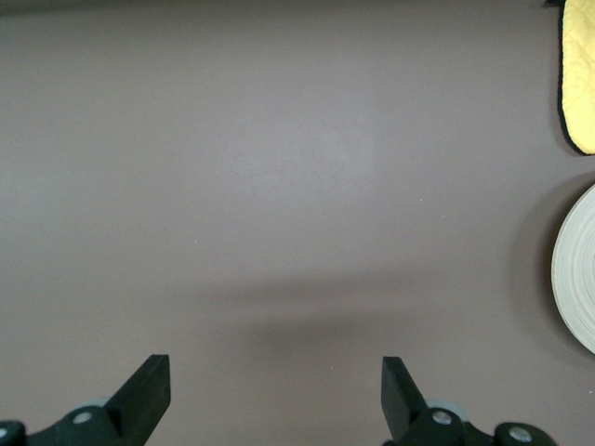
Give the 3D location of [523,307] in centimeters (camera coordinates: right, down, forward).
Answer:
(32.8, 11.8, 52.5)

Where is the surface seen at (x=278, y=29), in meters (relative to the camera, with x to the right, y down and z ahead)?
(-0.032, -0.287, 0.518)

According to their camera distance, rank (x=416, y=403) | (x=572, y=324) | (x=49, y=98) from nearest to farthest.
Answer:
(x=416, y=403)
(x=572, y=324)
(x=49, y=98)

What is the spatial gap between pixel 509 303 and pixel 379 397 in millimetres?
236

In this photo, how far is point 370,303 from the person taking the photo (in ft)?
1.733

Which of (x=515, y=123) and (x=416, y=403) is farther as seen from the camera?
(x=515, y=123)

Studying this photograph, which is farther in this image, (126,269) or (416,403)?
(126,269)

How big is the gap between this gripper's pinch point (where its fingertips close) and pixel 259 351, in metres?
0.397

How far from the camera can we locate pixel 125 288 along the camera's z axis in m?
0.542

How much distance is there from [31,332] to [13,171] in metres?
0.247

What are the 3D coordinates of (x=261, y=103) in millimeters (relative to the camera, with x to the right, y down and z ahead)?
(-56, -180, 523)

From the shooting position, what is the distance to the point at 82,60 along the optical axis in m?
0.529

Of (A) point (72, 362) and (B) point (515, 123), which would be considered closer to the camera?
(B) point (515, 123)

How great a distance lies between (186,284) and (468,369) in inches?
17.21

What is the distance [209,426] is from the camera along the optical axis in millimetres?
546

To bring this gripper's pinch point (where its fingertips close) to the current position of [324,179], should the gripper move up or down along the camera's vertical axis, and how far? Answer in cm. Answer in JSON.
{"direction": "up", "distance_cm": 13.1}

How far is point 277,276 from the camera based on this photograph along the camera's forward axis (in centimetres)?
53.2

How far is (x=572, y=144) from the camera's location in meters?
0.512

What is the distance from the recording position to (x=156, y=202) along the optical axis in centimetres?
53.4

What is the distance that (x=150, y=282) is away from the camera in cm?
54.0

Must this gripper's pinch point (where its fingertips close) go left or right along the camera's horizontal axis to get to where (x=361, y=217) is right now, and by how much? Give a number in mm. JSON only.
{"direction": "right", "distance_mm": 98}

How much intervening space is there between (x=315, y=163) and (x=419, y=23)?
0.250 m

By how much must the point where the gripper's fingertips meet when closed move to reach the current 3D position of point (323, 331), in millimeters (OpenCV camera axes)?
(44, 92, 368)

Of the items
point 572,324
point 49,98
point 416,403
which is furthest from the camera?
point 49,98

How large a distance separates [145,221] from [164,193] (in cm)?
5.1

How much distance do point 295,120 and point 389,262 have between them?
24.8cm

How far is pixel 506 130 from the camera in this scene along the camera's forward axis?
0.514m
